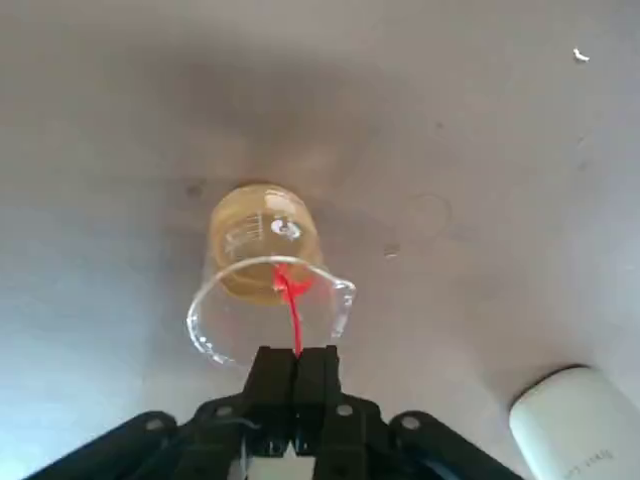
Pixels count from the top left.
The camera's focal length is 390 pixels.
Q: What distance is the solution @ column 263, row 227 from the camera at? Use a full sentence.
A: In camera coordinates, the solution @ column 263, row 227 has a depth of 20.3 cm.
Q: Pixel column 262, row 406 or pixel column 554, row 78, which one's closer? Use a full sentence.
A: The nearer to the camera, of pixel column 554, row 78 and pixel column 262, row 406, is pixel column 262, row 406.
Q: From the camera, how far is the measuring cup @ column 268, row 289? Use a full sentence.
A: The measuring cup @ column 268, row 289 sits 25.3 cm from the camera.
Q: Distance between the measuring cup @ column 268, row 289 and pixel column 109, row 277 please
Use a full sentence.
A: The distance separating the measuring cup @ column 268, row 289 and pixel column 109, row 277 is roughly 11.8 cm.
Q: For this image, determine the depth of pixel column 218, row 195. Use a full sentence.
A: The distance between the camera and pixel column 218, row 195 comes out to 25.4 cm.
